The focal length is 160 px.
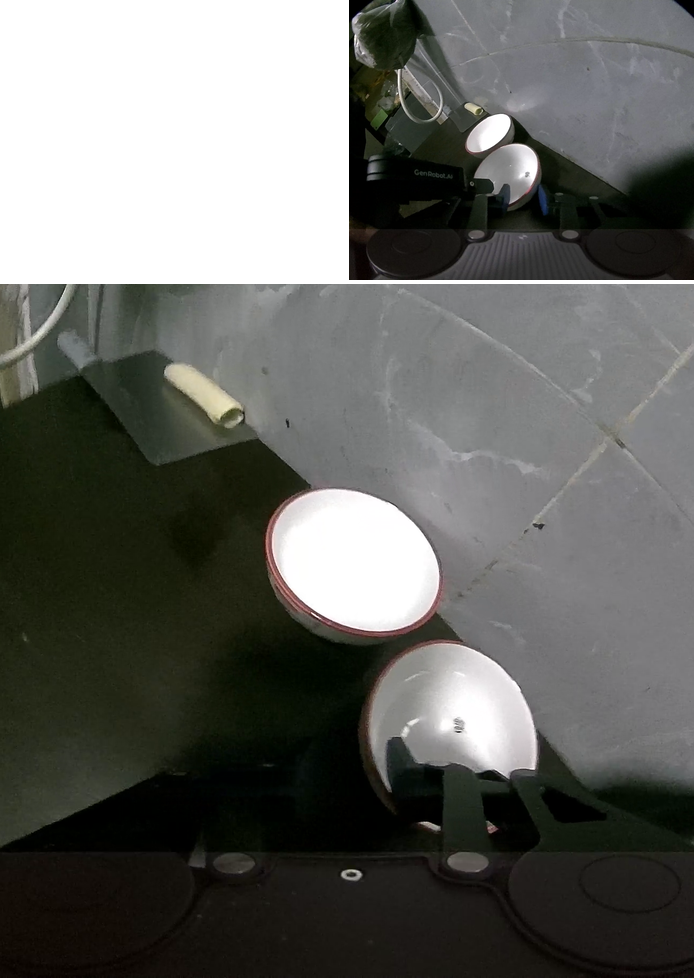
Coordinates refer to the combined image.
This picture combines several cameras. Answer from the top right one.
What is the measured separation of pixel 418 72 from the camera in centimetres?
56.1

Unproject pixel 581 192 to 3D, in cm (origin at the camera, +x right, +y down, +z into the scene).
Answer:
(6.2, 4.8, 15.9)

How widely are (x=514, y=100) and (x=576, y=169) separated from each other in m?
0.118

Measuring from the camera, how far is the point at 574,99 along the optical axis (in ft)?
0.373

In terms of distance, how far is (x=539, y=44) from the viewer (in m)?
0.096

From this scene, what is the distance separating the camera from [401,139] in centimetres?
89.2

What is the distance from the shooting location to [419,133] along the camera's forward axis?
96.8 centimetres

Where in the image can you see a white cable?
(441, 99)

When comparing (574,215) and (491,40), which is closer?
(574,215)

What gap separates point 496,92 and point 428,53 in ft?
1.377

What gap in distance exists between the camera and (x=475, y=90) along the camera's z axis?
12.42 inches

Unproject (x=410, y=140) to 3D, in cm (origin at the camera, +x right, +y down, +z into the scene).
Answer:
(-80.4, -5.2, 93.6)

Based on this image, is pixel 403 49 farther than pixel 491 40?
Yes

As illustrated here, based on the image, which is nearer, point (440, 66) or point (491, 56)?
point (491, 56)

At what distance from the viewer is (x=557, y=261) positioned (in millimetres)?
42

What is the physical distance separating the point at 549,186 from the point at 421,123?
2.031 ft

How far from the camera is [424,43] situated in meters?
0.338

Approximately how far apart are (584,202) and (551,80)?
0.093m
